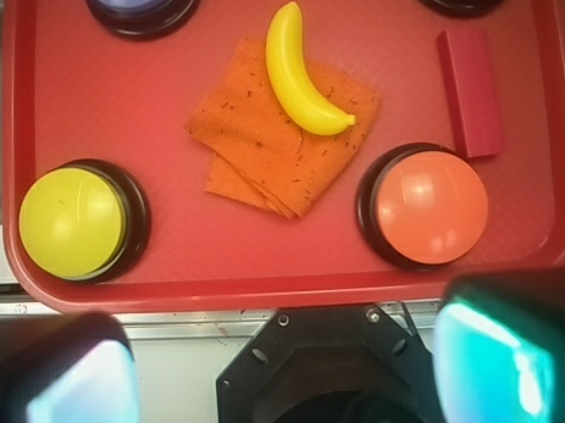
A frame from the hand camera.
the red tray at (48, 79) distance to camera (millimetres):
288
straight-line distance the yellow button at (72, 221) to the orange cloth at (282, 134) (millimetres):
143
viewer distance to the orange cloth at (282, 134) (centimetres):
26.5
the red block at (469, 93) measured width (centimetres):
3.2
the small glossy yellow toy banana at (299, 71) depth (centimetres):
25.6
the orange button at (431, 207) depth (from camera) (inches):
9.6
